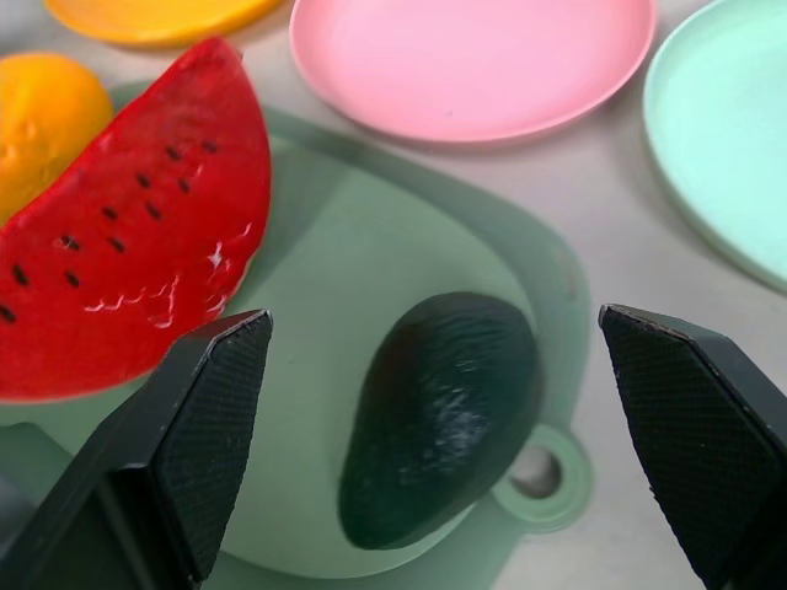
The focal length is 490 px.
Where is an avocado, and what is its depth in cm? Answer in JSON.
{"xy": [435, 430], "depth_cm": 13.2}
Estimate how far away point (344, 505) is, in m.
0.141
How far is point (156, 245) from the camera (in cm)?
18.0
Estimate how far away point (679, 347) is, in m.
0.074
